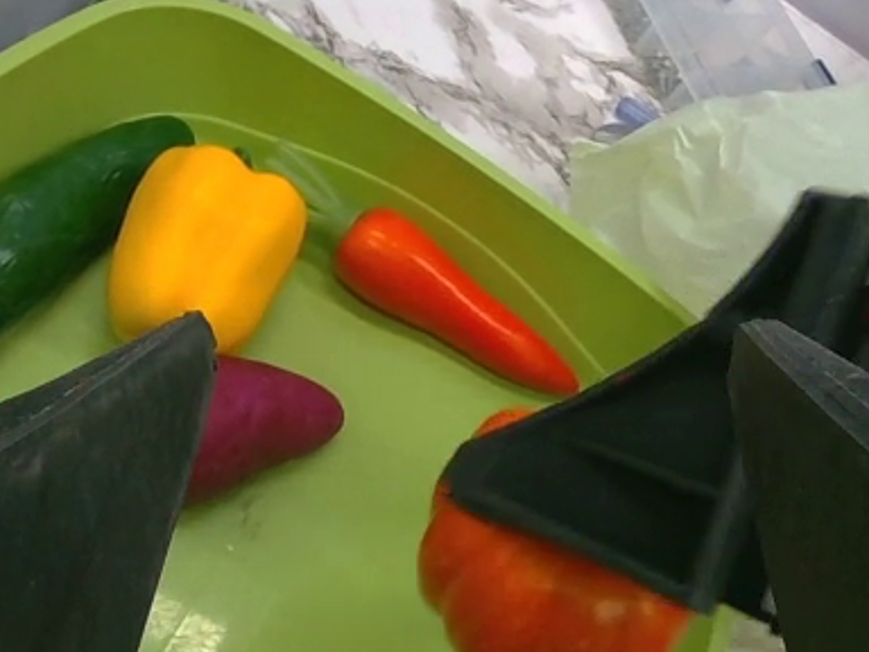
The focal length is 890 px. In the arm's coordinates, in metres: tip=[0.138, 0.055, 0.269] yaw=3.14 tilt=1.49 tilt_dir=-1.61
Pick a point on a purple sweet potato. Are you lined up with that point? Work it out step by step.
Purple sweet potato: at (272, 415)
Going straight down, the gripper lands at: (210, 628)
Error right in the picture ≈ 0.004 m
Error up in the picture ≈ 0.073 m
Picture right, in the arm's axes = (cos(yaw), sin(yaw)) = (cos(3.14), sin(3.14)) = (-1.000, 0.002)
Picture up, in the arm's axes = (-sin(yaw), cos(yaw)) = (-0.002, -1.000)
Move = error right × picture right + error up × picture up = 0.004 × (-1.000, 0.002) + 0.073 × (-0.002, -1.000) = (-0.004, -0.073) m
New position = tip + move = (0.138, 0.055) + (-0.004, -0.073) = (0.134, -0.018) m
Length of the move = √((-0.004)² + (-0.073)²) = 0.073 m
Lined up (within 0.02 m)? 0.073 ≥ 0.02, so no
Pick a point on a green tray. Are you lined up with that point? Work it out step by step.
Green tray: at (293, 650)
Going straight down, the gripper lands at: (210, 628)
Error right in the picture ≈ 0.033 m
Error up in the picture ≈ -0.005 m
Picture right, in the arm's axes = (cos(yaw), sin(yaw)) = (cos(3.14), sin(3.14)) = (-1.000, 0.002)
Picture up, in the arm's axes = (-sin(yaw), cos(yaw)) = (-0.002, -1.000)
Move = error right × picture right + error up × picture up = 0.033 × (-1.000, 0.002) + (-0.005) × (-0.002, -1.000) = (-0.033, 0.005) m
New position = tip + move = (0.138, 0.055) + (-0.033, 0.005) = (0.105, 0.060) m
Length of the move = √((-0.033)² + 0.005²) = 0.033 m
Lined up (within 0.02 m)? 0.033 ≥ 0.02, so no
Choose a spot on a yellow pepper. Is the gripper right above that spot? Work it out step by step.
Yellow pepper: at (213, 232)
Going straight down, the gripper lands at: (210, 628)
Error right in the picture ≈ -0.035 m
Error up in the picture ≈ 0.132 m
Picture right, in the arm's axes = (cos(yaw), sin(yaw)) = (cos(3.14), sin(3.14)) = (-1.000, 0.002)
Picture up, in the arm's axes = (-sin(yaw), cos(yaw)) = (-0.002, -1.000)
Move = error right × picture right + error up × picture up = -0.035 × (-1.000, 0.002) + 0.132 × (-0.002, -1.000) = (0.035, -0.132) m
New position = tip + move = (0.138, 0.055) + (0.035, -0.132) = (0.173, -0.077) m
Length of the move = √(0.035² + (-0.132)²) = 0.137 m
Lined up (within 0.02 m)? 0.137 ≥ 0.02, so no
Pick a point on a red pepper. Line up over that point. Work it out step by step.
Red pepper: at (394, 266)
Going straight down, the gripper lands at: (210, 628)
Error right in the picture ≈ 0.050 m
Error up in the picture ≈ 0.159 m
Picture right, in the arm's axes = (cos(yaw), sin(yaw)) = (cos(3.14), sin(3.14)) = (-1.000, 0.002)
Picture up, in the arm's axes = (-sin(yaw), cos(yaw)) = (-0.002, -1.000)
Move = error right × picture right + error up × picture up = 0.050 × (-1.000, 0.002) + 0.159 × (-0.002, -1.000) = (-0.050, -0.159) m
New position = tip + move = (0.138, 0.055) + (-0.050, -0.159) = (0.088, -0.104) m
Length of the move = √((-0.050)² + (-0.159)²) = 0.167 m
Lined up before the move (within 0.02 m)? 0.167 ≥ 0.02, so no
